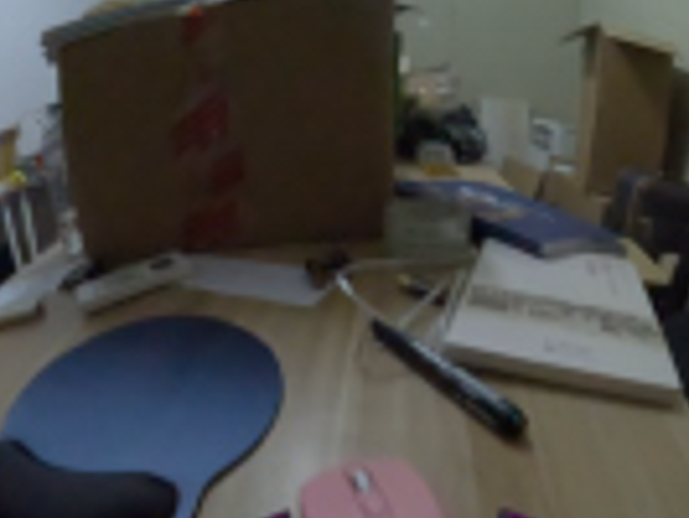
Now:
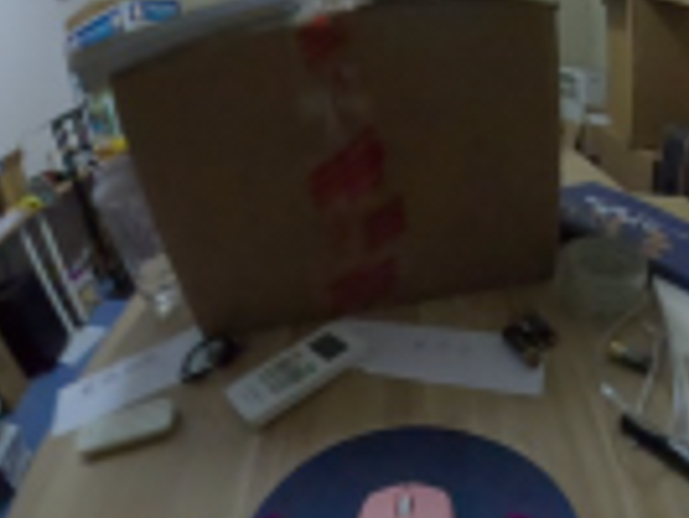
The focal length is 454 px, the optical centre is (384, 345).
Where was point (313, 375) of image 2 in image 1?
[139, 280]
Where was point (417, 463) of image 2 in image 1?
[175, 337]
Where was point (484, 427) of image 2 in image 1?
[247, 321]
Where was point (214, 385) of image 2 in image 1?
[74, 288]
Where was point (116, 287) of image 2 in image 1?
hidden
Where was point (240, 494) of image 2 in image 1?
[52, 352]
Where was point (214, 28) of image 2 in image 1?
[133, 15]
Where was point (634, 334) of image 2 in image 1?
[441, 276]
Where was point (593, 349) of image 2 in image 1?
[385, 280]
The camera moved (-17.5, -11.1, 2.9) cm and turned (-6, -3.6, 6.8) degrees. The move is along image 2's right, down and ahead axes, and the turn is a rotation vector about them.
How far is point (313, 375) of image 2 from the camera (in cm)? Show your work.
Match in image 1: (139, 280)
Lens distortion: too large to triangulate
Estimated depth: about 40.0 cm
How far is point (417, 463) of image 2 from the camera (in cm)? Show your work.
Match in image 1: (175, 337)
Lens distortion: too large to triangulate
Estimated depth: about 32.5 cm
